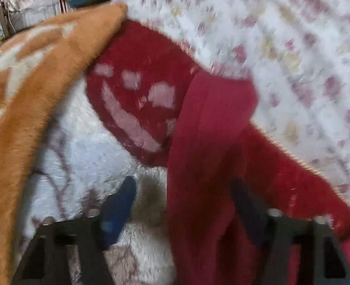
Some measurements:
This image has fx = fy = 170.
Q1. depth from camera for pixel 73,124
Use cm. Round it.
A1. 11

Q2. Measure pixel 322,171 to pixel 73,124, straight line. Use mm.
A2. 298

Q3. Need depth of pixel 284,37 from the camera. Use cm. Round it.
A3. 14

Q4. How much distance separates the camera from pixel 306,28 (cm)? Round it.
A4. 13

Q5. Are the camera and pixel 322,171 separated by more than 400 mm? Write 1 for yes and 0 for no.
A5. 0

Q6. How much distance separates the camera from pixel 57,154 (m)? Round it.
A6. 0.10

